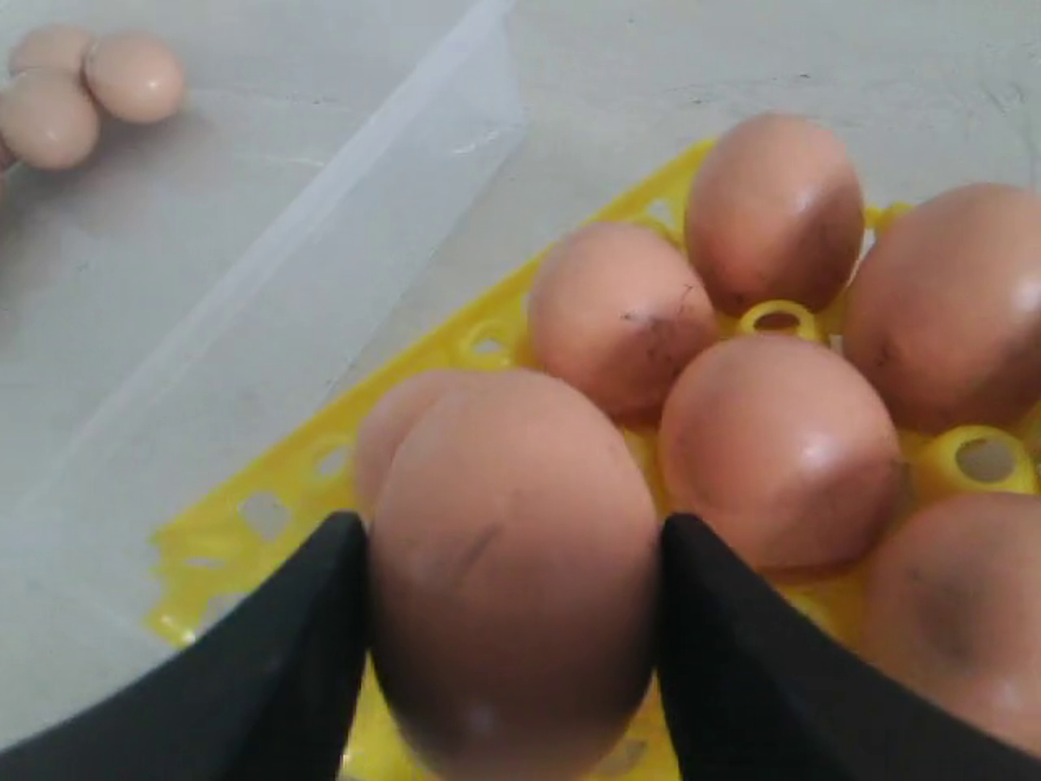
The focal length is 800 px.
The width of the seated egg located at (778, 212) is 1.5 inches.
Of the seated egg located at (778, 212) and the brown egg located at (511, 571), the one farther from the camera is the seated egg.
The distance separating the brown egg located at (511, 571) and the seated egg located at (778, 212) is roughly 4.6 inches.
